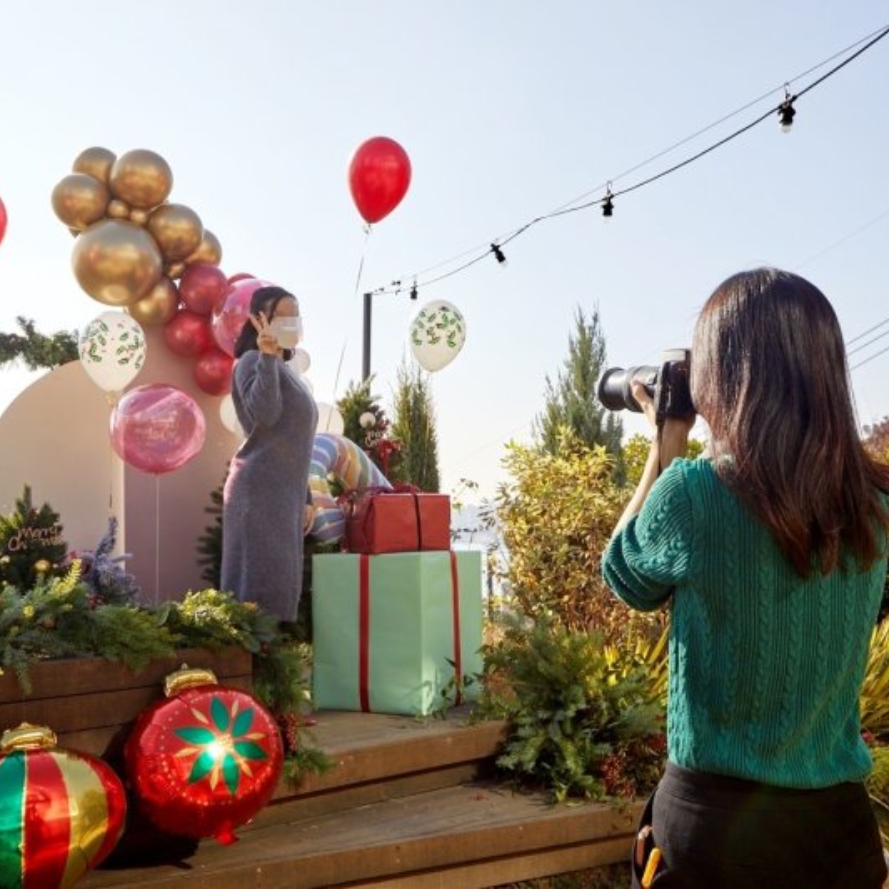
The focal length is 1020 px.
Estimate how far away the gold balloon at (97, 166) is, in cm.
589.8
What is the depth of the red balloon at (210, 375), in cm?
636.3
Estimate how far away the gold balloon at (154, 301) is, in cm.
613.3
